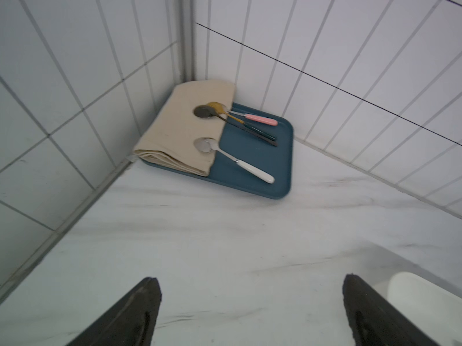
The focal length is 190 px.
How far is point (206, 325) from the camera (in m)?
0.263
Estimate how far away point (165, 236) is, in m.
0.309
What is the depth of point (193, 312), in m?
0.267
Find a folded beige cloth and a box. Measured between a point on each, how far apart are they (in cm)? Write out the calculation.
Folded beige cloth: at (181, 126), depth ≈ 40.7 cm
Box: at (408, 294), depth ≈ 33.4 cm
Difference in the image plane ≈ 50.3 cm
Depth difference = 40.7 − 33.4 = 7.3 cm
Straight-line distance = √(difference in the image plane² + depth difference²) = √(50.3² + 7.3²) = 50.8 cm
